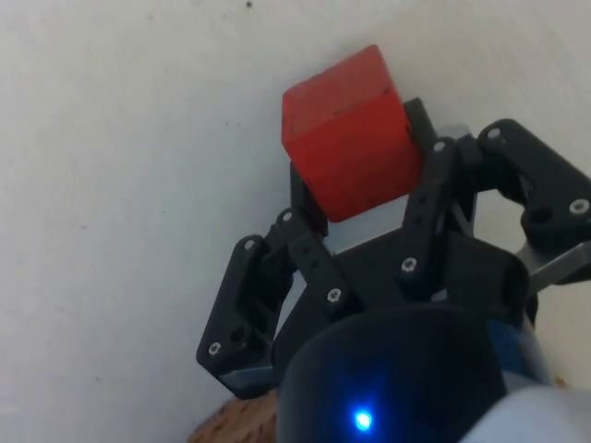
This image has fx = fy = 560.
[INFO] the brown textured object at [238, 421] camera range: 0.38 meters
